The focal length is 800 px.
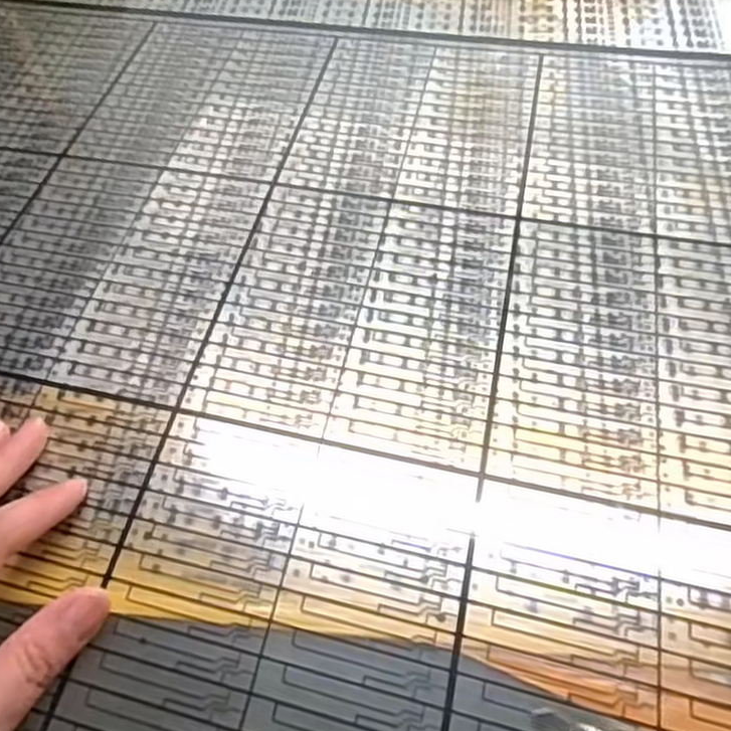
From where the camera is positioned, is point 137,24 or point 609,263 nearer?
point 609,263

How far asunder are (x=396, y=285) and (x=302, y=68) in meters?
0.178

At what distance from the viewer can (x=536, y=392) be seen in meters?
0.328

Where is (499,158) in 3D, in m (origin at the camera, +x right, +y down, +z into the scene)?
(0.068, -0.107, 0.407)

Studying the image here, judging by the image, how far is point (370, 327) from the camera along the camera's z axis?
1.137ft

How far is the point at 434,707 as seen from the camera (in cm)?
26.7

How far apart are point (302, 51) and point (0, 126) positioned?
18.5 centimetres

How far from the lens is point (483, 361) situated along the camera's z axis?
0.336m

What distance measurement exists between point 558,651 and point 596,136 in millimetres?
259

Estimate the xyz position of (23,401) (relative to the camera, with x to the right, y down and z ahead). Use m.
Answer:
(-0.144, 0.015, 0.330)

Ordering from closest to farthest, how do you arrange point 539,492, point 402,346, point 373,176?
point 539,492 < point 402,346 < point 373,176

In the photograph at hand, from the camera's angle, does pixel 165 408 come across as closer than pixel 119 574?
No

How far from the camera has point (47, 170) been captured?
41.2 cm

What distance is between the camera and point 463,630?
27.8cm

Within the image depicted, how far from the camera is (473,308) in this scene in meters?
0.352

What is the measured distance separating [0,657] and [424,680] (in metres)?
0.134

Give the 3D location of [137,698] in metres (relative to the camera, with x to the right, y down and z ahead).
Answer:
(-0.075, 0.106, 0.270)

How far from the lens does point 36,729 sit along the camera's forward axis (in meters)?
0.265

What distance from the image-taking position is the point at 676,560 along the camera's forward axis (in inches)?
11.42

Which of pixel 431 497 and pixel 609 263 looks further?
pixel 609 263

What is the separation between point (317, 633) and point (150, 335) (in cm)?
14.4

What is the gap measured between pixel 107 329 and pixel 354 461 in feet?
0.419

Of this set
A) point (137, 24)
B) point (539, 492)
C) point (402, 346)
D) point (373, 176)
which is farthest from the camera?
point (137, 24)
